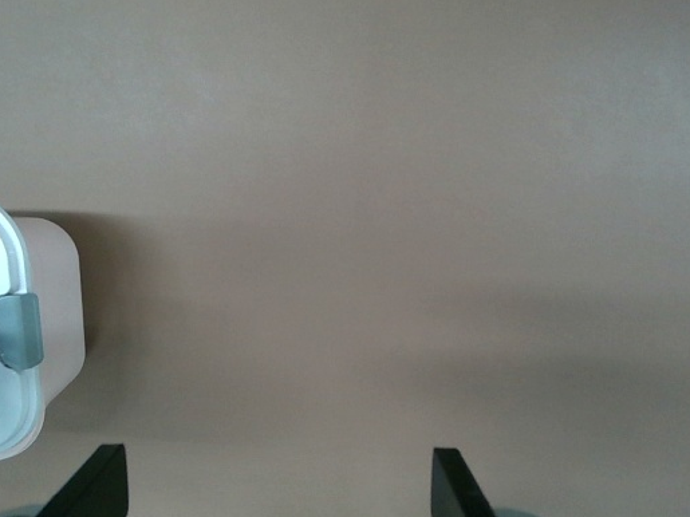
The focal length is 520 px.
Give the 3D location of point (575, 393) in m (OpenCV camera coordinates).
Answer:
(0.256, 0.150, 0.582)

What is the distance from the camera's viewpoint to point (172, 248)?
0.562 metres

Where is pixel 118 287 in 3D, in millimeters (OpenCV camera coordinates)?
(-255, 33, 570)

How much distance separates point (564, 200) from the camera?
54.9cm

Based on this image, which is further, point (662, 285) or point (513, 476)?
point (513, 476)

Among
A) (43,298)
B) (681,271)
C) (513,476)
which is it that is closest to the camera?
(43,298)

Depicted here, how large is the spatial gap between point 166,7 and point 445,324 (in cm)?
44.1

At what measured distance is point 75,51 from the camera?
53.0cm

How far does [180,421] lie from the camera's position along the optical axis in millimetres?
595

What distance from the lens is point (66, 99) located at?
537 millimetres

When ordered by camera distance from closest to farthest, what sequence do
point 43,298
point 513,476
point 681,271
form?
1. point 43,298
2. point 681,271
3. point 513,476

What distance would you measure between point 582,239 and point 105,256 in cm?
51.6

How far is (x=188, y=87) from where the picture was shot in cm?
53.4

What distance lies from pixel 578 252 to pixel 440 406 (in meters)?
0.224

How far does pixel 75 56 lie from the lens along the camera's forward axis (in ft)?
1.741

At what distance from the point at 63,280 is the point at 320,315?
27.0cm

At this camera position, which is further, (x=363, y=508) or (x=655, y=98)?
(x=363, y=508)

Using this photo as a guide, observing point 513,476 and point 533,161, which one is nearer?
point 533,161

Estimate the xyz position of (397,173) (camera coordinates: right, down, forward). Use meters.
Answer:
(0.054, -0.088, 0.546)

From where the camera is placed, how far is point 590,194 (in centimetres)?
54.8

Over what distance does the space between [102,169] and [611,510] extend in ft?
2.278

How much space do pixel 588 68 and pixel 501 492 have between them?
47.1 cm

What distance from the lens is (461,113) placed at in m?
0.536
